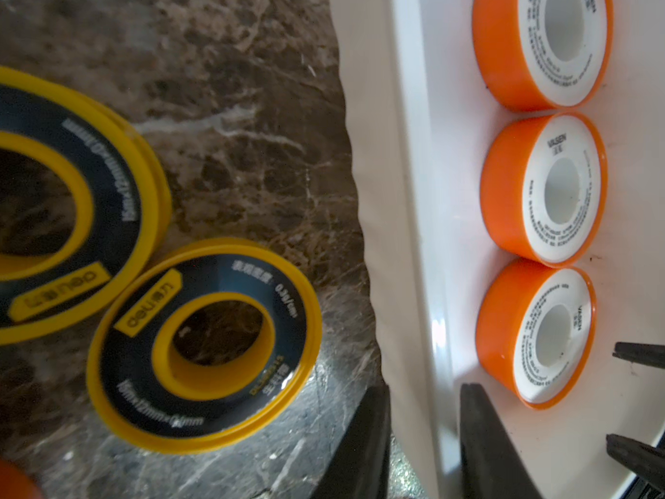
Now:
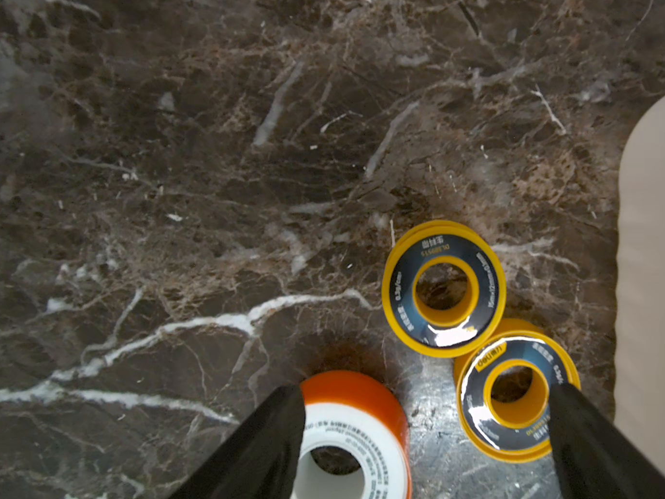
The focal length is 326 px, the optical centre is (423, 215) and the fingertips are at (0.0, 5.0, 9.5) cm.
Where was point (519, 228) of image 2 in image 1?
[191, 91]
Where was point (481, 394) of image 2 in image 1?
[148, 370]
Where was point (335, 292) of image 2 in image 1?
out of view
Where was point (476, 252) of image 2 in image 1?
[59, 117]
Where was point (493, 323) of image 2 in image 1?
[141, 247]
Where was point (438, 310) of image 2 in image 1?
[34, 256]
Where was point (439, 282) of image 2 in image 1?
[23, 201]
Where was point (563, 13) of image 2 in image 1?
out of view
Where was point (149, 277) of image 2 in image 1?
out of view
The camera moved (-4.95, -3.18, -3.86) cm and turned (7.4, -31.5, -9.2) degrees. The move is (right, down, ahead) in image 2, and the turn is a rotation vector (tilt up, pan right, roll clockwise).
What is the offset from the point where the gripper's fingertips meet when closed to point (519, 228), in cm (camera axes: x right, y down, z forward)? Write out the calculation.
Same point in image 1: (191, 91)
Lens distortion: small
Corrected for the turn = (191, 91) rotated by (-7.4, 31.5, 9.2) degrees = (418, 139)
Parallax in x = 418 - 519 = -101 px
Pixels from centre = 418 - 423 = -5 px
Depth = (focal length × move right - pixels from centre × move ahead) / parallax = (326 × (-4.95) - (-5) × (-3.86)) / (-101) = (-1613.7 - 19.3) / (-101) = -1633 / (-101) = 16.2 cm
Right of the camera = (x - centre x) × depth / focal length = (519 - 423) × 16.2 / 326 = 4.8 cm
Down from the camera = (y - centre y) × depth / focal length = (228 - 215) × 16.2 / 326 = 0.6 cm
From the fingertips = (right, down, depth) - fingertips = (4.8, 0.6, 16.2) - (0.0, 5.0, 9.5) = (4.8, -4.4, 6.7) cm
Between the fingers? no
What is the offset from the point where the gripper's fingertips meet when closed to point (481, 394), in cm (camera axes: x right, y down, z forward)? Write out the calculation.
Same point in image 1: (148, 370)
Lens distortion: small
Corrected for the turn = (148, 370) rotated by (-7.4, 31.5, 9.2) degrees = (348, 353)
Parallax in x = 348 - 481 = -133 px
Pixels from centre = 348 - 423 = -75 px
Depth = (focal length × move right - pixels from centre × move ahead) / parallax = (326 × (-4.95) - (-75) × (-3.86)) / (-133) = (-1613.7 - 289.5) / (-133) = -1903.2 / (-133) = 14.3 cm
Right of the camera ≈ 2.5 cm
Down from the camera ≈ 7.4 cm
From the fingertips = (right, down, depth) - fingertips = (2.5, 7.4, 14.3) - (0.0, 5.0, 9.5) = (2.5, 2.4, 4.8) cm
Between the fingers? no
